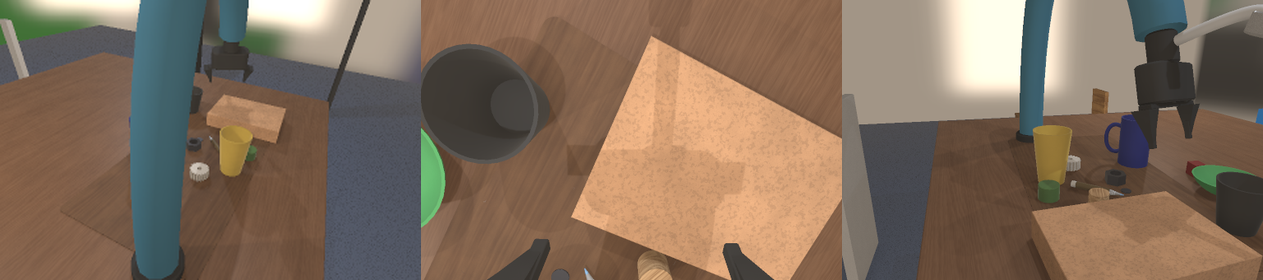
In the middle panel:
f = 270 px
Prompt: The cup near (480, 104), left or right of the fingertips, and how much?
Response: From here, 0.144 m left.

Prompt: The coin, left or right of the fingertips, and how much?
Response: From here, 0.091 m left.

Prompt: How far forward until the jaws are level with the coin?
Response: Around 0.099 m to go.

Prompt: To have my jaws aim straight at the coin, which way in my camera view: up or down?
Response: Move down in the image.

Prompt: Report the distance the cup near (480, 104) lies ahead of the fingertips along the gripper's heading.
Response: Approximately 0.134 m.

